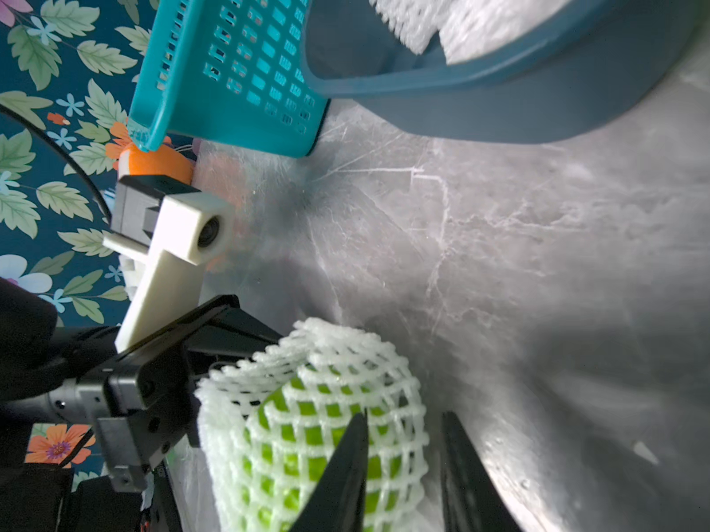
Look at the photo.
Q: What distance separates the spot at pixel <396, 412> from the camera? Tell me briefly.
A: Depth: 116mm.
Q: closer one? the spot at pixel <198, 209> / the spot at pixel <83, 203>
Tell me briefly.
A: I'd say the spot at pixel <198, 209>.
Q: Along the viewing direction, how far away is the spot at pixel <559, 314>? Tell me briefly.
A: It's roughly 104mm from the lens.
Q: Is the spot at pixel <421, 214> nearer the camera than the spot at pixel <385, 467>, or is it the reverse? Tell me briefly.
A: The spot at pixel <385, 467>, I think.
